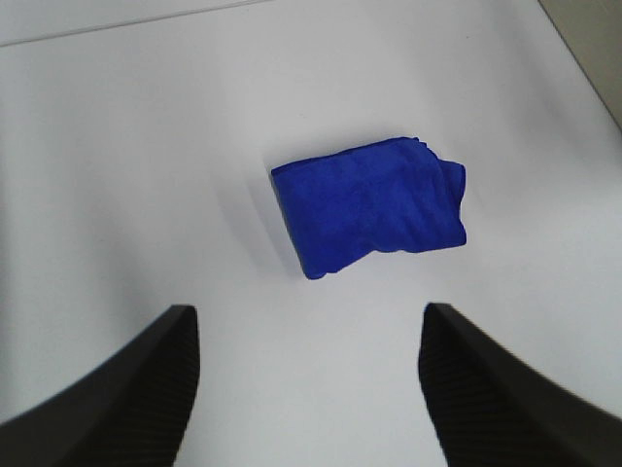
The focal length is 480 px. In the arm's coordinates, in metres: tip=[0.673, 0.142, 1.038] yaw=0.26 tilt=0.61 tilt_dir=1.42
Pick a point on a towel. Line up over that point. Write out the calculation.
Towel: pixel (374, 205)
Where the gripper would land: (201, 314)
Offset right in the picture ≈ 0.141 m
Offset up in the picture ≈ 0.095 m
Picture right, in the arm's axes = (cos(yaw), sin(yaw)) = (cos(0.26), sin(0.26)) = (0.966, 0.257)
Picture up, in the arm's axes = (-sin(yaw), cos(yaw)) = (-0.257, 0.966)
Move = offset right × picture right + offset up × picture up = 0.141 × (0.966, 0.257) + 0.095 × (-0.257, 0.966) = (0.112, 0.128) m
Goal = tip + move = (0.673, 0.142) + (0.112, 0.128) = (0.785, 0.270) m
Length of the move = √(0.112² + 0.128²) = 0.170 m
Lined up before the move (within 0.02 m)? 0.170 ≥ 0.02, so no
